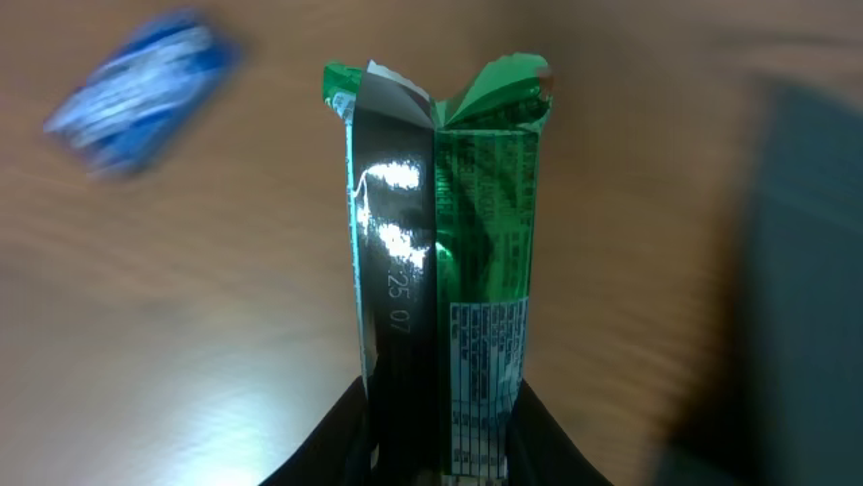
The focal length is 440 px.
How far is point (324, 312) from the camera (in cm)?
23.3
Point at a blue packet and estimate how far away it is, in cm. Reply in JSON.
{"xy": [115, 122], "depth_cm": 22.2}
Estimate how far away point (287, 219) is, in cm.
23.5
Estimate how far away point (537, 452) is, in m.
0.063
